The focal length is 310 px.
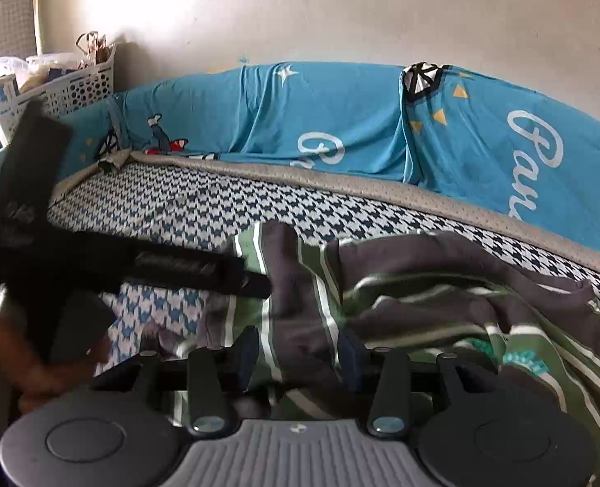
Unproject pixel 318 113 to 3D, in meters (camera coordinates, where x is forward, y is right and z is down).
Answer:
(0.414, 0.026, -0.188)

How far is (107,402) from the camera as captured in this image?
0.054 meters

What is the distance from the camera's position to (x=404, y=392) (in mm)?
65

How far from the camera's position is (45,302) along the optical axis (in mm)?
99

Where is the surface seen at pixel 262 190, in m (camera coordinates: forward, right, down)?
(0.426, -0.053, -0.075)

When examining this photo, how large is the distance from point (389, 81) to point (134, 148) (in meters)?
0.604

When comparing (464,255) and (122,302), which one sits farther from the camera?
(122,302)

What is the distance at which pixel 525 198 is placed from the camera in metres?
0.298

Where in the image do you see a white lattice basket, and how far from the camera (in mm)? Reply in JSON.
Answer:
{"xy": [79, 85], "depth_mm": 574}

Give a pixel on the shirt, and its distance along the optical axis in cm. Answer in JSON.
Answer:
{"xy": [439, 273], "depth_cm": 22.9}

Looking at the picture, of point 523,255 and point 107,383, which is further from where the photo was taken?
point 523,255

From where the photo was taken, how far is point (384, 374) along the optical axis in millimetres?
76

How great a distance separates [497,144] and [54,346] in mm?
438

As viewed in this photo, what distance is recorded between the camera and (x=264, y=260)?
0.840ft

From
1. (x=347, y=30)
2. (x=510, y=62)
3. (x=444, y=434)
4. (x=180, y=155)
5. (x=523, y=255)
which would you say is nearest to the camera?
(x=444, y=434)

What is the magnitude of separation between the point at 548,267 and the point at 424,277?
0.554ft

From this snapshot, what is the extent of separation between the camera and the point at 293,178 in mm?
424

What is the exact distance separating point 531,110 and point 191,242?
44.5 centimetres

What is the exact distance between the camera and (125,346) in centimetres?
22.5
